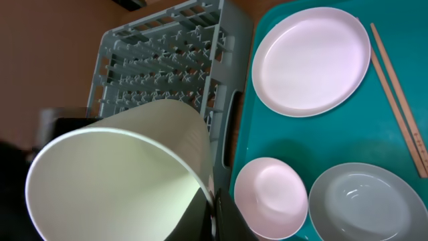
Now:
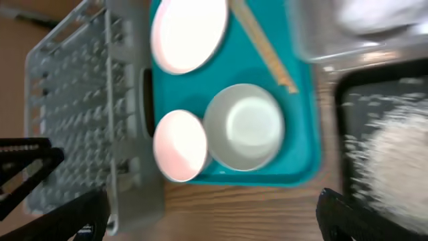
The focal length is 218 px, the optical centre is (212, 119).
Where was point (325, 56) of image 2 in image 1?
out of view
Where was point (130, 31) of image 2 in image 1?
[233, 48]
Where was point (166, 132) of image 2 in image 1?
[252, 175]
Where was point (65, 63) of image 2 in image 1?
[138, 51]
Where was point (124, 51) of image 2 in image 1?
[222, 71]
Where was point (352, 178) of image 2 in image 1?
out of view
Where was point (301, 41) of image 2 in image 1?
out of view
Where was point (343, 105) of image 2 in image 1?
out of view
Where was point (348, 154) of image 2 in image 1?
out of view
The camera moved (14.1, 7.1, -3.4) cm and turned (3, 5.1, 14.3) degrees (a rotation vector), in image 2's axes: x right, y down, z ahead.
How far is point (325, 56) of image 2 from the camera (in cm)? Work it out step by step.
Match in image 1: out of view, so can't triangulate
Estimated depth ≈ 19.5 cm
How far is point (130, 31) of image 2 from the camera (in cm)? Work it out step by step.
Match in image 1: (233, 48)
Lens distortion: small
Without the rotation = (233, 48) rotated by (-3, -5.1, -14.3) degrees = (197, 60)
Parallax in x = 197 - 130 = 67 px
Pixels from centre = 197 - 212 = -15 px
Depth = (focal length · move right - pixels from centre · move ahead) / parallax = (218 · 14.1 - (-15) · (-3.4)) / 67 = (3073.8 - 51) / 67 = 3022.8 / 67 = 45.1 cm
